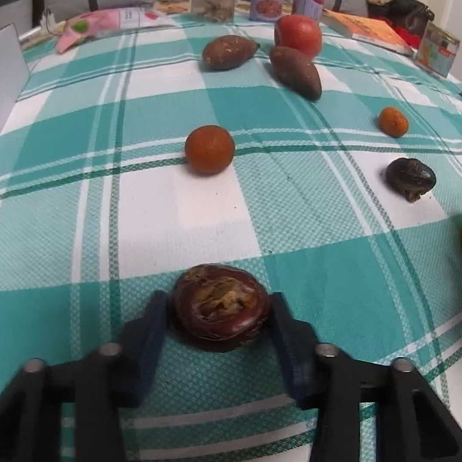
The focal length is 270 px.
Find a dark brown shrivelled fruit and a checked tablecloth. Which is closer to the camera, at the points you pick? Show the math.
Dark brown shrivelled fruit: pixel (220, 312), depth ≈ 10.5 cm
Checked tablecloth: pixel (306, 247), depth ≈ 14.4 cm
Compare the depths: 10.5 < 14.4
Closer: dark brown shrivelled fruit
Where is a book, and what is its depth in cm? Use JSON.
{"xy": [367, 28], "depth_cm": 41.3}
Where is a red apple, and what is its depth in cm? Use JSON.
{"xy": [298, 35], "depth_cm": 24.6}
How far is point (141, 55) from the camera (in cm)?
28.9
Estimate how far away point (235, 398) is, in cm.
10.2
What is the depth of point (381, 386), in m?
0.061
